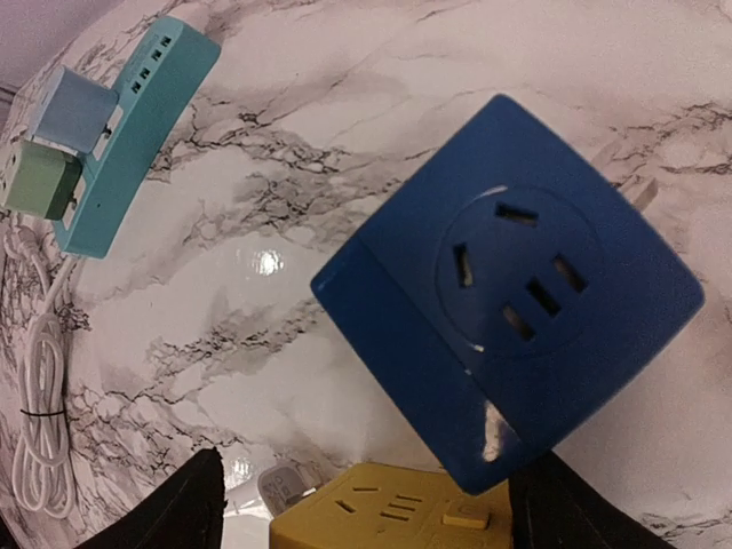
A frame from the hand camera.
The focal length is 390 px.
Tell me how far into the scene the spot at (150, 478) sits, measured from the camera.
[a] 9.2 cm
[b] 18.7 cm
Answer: b
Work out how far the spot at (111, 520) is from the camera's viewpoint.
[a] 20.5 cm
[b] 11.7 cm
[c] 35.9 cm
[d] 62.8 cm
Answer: a
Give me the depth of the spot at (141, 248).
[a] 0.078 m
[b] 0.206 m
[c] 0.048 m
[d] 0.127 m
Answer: b
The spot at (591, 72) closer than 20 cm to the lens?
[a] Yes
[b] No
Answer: a
